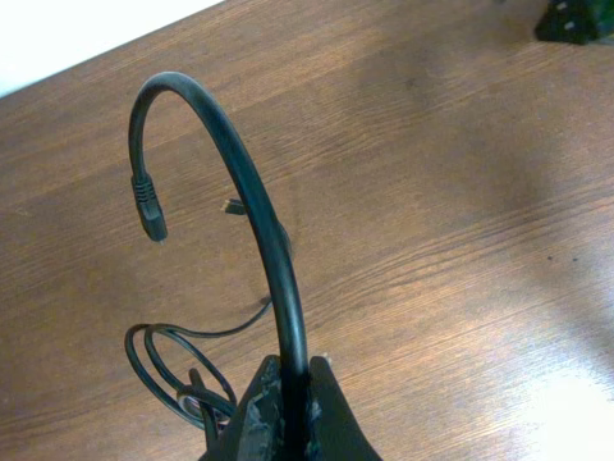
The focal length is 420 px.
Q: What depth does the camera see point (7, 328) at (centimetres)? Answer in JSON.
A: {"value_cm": 49.2}
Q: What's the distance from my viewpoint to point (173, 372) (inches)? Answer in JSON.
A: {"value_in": 18.4}
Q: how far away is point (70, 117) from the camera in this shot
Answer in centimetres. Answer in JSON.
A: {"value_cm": 52.5}
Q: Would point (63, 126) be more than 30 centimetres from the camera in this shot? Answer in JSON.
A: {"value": true}
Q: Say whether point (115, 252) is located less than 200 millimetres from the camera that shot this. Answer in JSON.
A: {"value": false}
